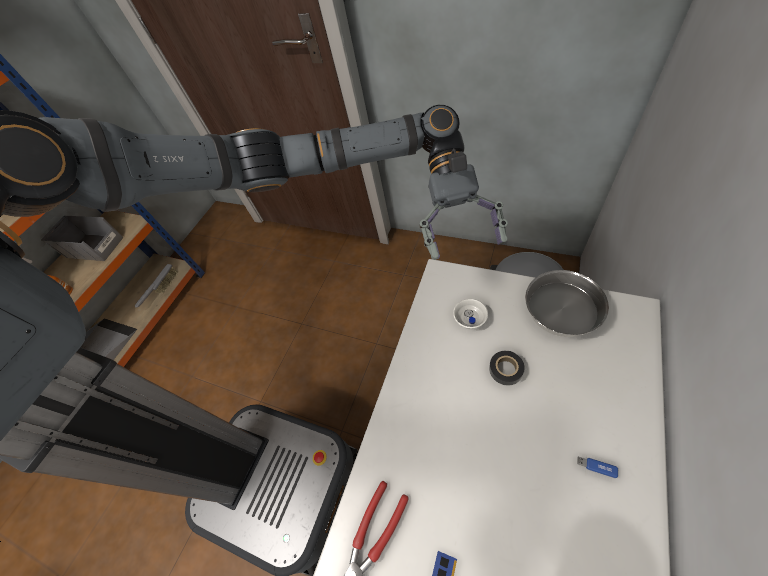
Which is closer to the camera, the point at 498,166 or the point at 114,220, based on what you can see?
the point at 498,166

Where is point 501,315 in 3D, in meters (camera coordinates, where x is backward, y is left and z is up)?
(-0.767, -0.246, -0.058)

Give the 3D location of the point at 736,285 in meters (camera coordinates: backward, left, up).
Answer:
(-0.498, -0.480, 0.003)

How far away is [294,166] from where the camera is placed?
61.8 cm

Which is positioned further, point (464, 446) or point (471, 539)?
point (464, 446)

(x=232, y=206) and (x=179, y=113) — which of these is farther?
(x=232, y=206)

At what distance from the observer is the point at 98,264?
161.0 cm

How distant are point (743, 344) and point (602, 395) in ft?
0.763

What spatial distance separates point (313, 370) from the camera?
1648 millimetres

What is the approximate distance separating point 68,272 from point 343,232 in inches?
50.26

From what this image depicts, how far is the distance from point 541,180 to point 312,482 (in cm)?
140.7

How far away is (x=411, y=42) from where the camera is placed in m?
1.236

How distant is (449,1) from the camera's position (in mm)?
1104

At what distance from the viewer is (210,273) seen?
2.098 meters

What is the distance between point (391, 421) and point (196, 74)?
63.97 inches

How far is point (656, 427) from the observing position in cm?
60.6

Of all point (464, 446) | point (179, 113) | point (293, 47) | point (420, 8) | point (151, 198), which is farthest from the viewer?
point (151, 198)

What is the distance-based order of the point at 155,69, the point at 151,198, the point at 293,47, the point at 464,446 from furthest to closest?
the point at 151,198
the point at 155,69
the point at 293,47
the point at 464,446

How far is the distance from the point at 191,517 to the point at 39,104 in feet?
4.888

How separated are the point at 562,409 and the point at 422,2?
3.987ft

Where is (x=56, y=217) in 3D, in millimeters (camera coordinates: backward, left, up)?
(-1655, 1481, 319)

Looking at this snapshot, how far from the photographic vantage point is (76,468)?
67.0cm

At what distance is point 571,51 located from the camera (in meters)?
1.102
